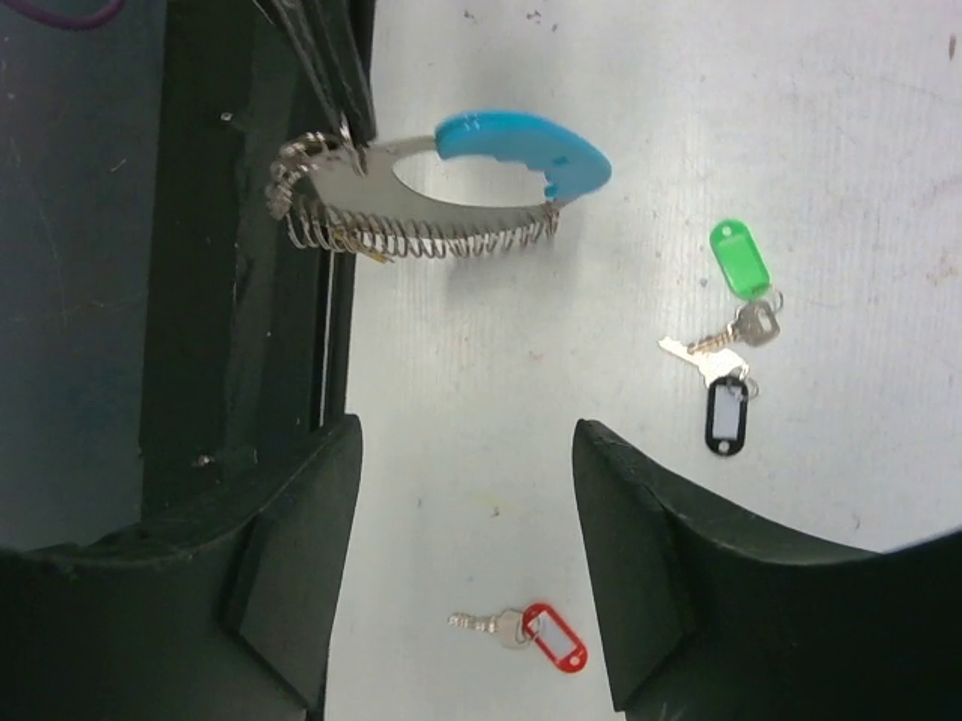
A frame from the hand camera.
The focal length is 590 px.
[request] What horizontal direction, left or right, takes the black-tagged key near (726,421) to the red-tagged key near (546,627) in this picture?
[reply] Left.
[request] The green-tagged key near (732,244) stays where it is. Does the red-tagged key near (546,627) need to be moved left or right to reach it?
[reply] Right.
[request] To get to the green-tagged key near (732,244), does the black-tagged key near (726,421) need to travel up or down in the frame?
[reply] Up.
